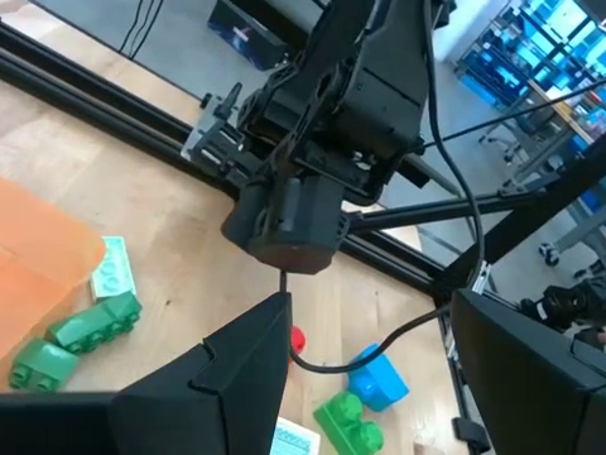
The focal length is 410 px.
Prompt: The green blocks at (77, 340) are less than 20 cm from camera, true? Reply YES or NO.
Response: NO.

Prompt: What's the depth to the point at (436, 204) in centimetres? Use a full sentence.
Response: The z-distance from the camera to the point at (436, 204) is 54.9 cm.

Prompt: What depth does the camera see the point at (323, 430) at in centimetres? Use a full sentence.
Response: By my estimate, the point at (323, 430) is 38.4 cm from the camera.

